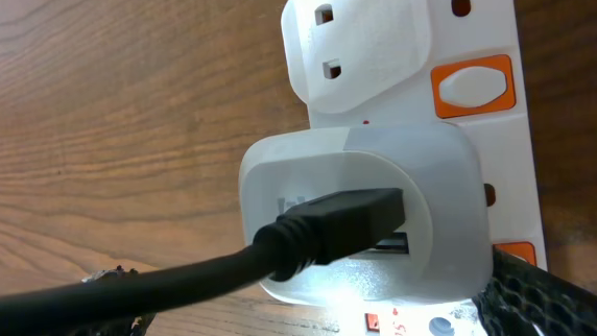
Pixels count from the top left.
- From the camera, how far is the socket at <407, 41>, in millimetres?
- Estimated at 98 mm.
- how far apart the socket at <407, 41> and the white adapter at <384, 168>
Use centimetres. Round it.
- Looks like 4 cm.
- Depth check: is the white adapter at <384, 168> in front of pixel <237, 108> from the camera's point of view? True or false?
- true
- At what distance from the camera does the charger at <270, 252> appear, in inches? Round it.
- Around 2 in.
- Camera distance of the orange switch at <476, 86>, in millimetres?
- The depth is 96 mm.
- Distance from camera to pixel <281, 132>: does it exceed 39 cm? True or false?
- false
